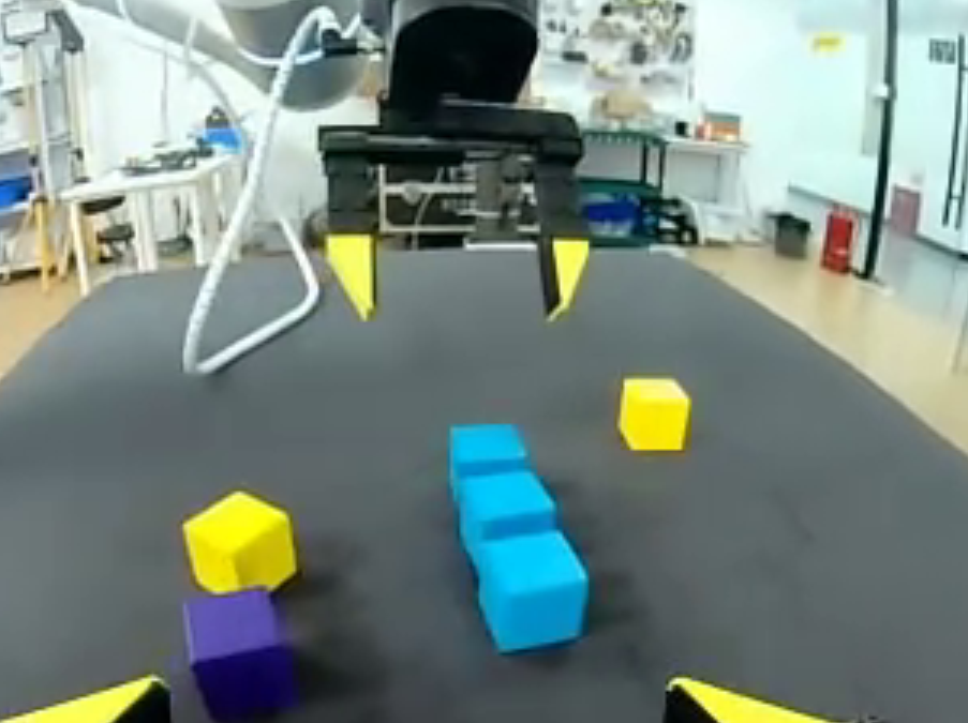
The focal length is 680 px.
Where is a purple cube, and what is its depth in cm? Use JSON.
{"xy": [239, 653], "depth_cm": 19.2}
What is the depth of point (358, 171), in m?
0.31
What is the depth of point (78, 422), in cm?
38.9
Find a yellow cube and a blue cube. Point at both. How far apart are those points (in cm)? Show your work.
Yellow cube: at (239, 541), depth ≈ 24.1 cm
Blue cube: at (532, 573), depth ≈ 22.8 cm
Offset in the image plane ≈ 10.5 cm
Depth offset = 24.1 - 22.8 = 1.3 cm
Total distance = √(offset in the image plane² + depth offset²) = √(10.5² + 1.3²) = 10.6 cm
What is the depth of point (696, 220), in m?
4.32
